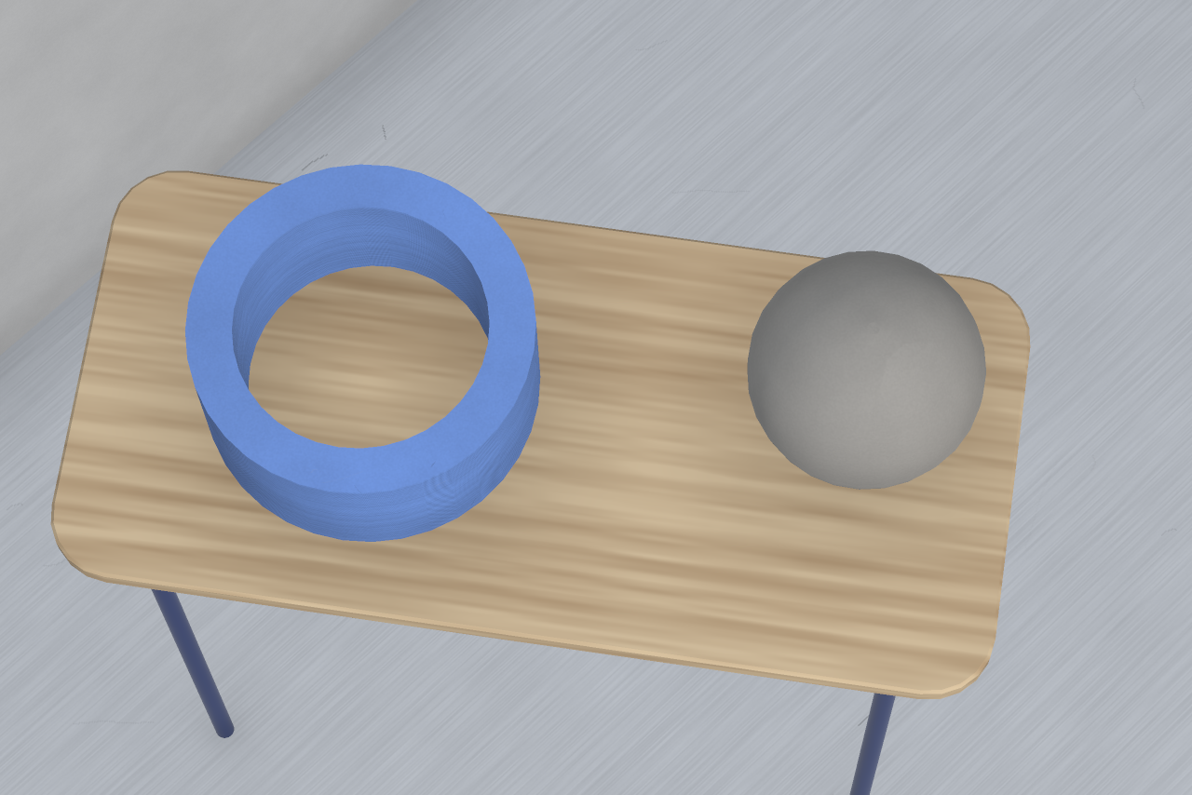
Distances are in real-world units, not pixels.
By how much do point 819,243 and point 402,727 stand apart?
0.245 metres

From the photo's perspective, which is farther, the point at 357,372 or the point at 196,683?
the point at 196,683

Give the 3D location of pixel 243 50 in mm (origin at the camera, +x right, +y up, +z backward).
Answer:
(-129, 127, -1322)

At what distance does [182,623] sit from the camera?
1172 millimetres

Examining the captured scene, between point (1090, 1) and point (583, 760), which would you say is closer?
point (583, 760)

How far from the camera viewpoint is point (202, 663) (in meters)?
1.221

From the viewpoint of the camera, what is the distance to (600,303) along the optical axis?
1.113 metres

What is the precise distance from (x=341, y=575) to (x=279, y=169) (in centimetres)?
33.6

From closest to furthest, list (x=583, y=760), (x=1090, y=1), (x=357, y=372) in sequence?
(x=357, y=372) → (x=583, y=760) → (x=1090, y=1)

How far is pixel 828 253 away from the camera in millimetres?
1372

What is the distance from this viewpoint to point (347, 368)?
1107 mm

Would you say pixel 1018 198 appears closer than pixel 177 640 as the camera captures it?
No

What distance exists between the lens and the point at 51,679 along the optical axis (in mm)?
1320

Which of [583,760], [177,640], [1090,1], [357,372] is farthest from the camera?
[1090,1]

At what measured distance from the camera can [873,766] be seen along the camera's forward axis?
1.208m

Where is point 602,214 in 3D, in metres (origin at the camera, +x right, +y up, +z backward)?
(0.002, 0.070, -1.379)

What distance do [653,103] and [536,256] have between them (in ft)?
0.940

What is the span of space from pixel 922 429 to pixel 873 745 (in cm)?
17.3

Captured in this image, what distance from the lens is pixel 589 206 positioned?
1380mm

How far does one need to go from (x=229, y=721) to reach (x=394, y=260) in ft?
0.839

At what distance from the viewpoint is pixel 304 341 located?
1110 millimetres

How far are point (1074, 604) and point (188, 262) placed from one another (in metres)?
0.384

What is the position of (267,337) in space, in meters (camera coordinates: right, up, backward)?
(-0.101, 0.019, -1.111)
